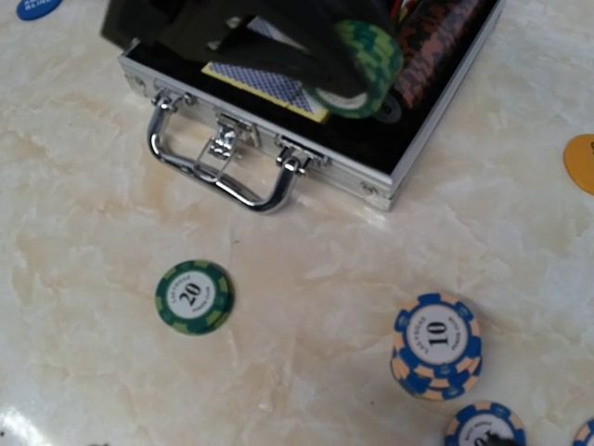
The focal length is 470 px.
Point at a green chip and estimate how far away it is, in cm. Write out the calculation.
Pixel: (195, 299)
Opposite edges: (156, 297), (233, 297)
Span in the image = 233 - 156 = 77 px
Real span: about 4.2 cm
Depth = focal length * real span / span in the image = 470 * 4.2 / 77 = 25.6 cm
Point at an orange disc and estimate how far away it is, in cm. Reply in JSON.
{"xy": [578, 157], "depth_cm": 27.5}
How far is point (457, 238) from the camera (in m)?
0.258
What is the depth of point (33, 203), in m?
0.290
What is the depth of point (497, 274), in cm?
24.6
